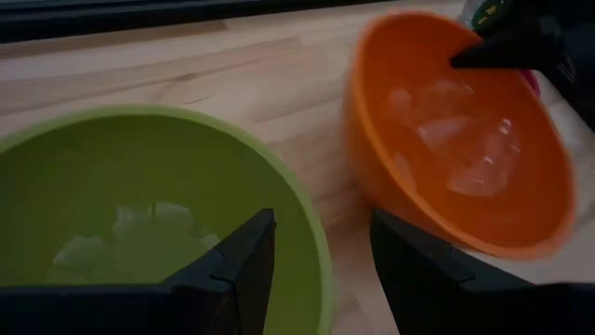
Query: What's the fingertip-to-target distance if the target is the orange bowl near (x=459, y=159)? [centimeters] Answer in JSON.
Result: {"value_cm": 23.5}
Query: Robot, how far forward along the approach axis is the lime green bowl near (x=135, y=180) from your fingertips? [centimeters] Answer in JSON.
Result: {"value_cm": 8.2}
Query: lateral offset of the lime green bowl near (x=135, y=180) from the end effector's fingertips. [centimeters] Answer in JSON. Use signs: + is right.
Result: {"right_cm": -11.7}
